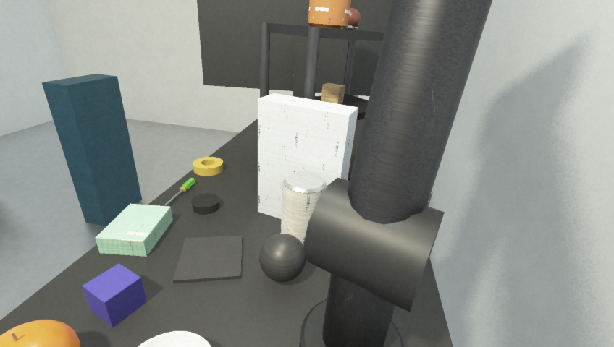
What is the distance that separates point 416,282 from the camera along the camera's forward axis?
8.16 inches

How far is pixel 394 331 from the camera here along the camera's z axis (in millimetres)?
331

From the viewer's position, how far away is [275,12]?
2.754 ft

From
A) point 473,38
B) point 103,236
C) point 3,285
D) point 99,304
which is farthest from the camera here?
point 3,285

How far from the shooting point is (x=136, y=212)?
0.498 meters

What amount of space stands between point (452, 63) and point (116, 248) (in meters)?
0.490

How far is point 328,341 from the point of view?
0.302 meters

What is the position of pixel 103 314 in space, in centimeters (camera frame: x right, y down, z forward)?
(-23.6, 16.4, 34.5)

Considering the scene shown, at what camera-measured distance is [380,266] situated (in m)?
0.219

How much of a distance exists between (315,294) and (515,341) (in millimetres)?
413

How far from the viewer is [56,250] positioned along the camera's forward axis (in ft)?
5.470

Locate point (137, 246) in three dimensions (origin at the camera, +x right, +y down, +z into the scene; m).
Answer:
(-0.251, 0.108, 0.442)

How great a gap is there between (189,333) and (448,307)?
79.9 centimetres

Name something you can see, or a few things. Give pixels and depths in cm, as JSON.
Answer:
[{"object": "cap", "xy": [205, 204], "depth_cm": 56.1}, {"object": "box", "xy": [135, 230], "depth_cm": 45.7}, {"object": "ball", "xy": [282, 257], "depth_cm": 39.3}]

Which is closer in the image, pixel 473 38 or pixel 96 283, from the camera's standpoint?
pixel 473 38

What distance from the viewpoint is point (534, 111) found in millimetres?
590

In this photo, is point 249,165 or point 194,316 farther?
point 249,165

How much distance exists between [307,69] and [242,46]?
1.498 ft
